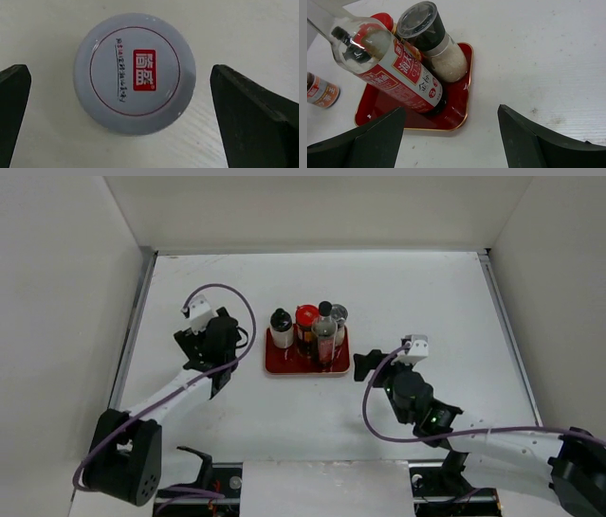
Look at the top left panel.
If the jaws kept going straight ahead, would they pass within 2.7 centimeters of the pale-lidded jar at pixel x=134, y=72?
Yes
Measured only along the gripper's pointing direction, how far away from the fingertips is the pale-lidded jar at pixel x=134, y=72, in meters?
0.010 meters along the approach axis.
